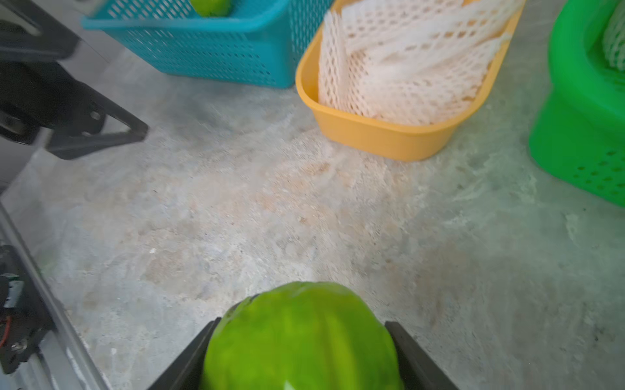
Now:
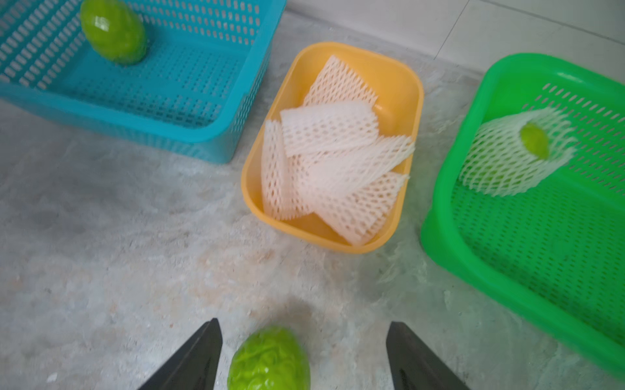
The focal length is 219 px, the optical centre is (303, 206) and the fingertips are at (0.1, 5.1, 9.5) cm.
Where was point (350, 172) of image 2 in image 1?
[424, 46]
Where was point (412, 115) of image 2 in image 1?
out of view
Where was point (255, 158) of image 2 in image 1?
[313, 56]
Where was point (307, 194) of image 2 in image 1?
[367, 91]
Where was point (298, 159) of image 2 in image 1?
[357, 59]
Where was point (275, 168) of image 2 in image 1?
[332, 65]
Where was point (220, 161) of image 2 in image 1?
[283, 83]
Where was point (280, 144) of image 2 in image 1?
[339, 38]
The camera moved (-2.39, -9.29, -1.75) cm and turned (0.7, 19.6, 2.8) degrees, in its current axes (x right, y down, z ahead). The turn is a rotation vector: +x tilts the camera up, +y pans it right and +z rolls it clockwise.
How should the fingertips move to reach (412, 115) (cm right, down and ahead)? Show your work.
In image 1: out of view, so can't triangulate
Depth by eye ~ 26.6 cm
Right of the camera ~ 13.3 cm
Down from the camera ~ -10.4 cm
From the fingertips = (right, down, depth) - fingertips = (13.3, -10.4, 26.6) - (0.1, 5.1, 9.5) = (13.2, -15.5, 17.1) cm
Between the fingers? no
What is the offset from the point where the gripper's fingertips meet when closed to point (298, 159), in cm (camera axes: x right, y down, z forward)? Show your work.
In image 1: (357, 59)
Lens distortion: small
Without the rotation = (357, 59) rotated by (-0.7, -19.6, -2.8) degrees = (274, 65)
Disparity in y = 65 - 159 = -94 px
Pixels from centre = 65 - 206 = -141 px
Depth = (focal length * move down - pixels from centre * move ahead) / disparity = (219 * (-9.29) - (-141) * (-1.75)) / (-94) = (-2034.51 - 246.75) / (-94) = -2281.26 / (-94) = 24.3 cm
Right of the camera ~ -0.5 cm
Down from the camera ~ -4.8 cm
From the fingertips = (right, down, depth) - fingertips = (-0.5, -4.8, 24.3) - (0.1, 5.1, 9.5) = (-0.6, -9.9, 14.8) cm
Between the fingers? no
